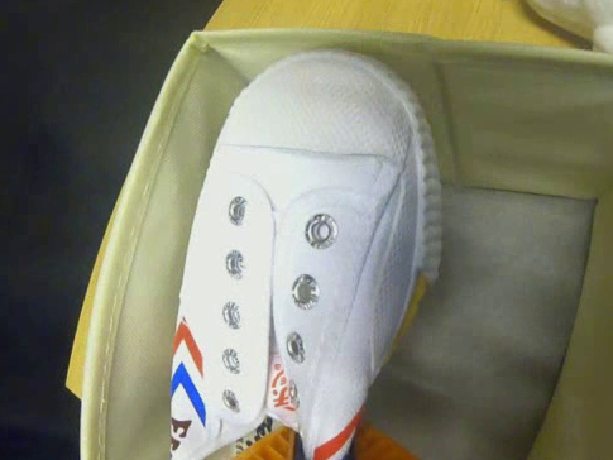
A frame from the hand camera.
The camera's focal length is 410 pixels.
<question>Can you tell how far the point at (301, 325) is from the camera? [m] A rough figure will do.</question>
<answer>Estimated at 0.11 metres.</answer>
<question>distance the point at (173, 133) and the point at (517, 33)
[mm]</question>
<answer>Roughly 286 millimetres.</answer>
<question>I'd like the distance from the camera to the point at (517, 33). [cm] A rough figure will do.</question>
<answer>The depth is 27 centimetres.</answer>
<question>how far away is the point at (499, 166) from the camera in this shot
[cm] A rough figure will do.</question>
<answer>Its depth is about 20 centimetres.</answer>
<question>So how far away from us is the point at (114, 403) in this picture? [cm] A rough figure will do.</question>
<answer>Estimated at 13 centimetres.</answer>
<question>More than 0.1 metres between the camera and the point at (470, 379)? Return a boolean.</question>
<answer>true</answer>
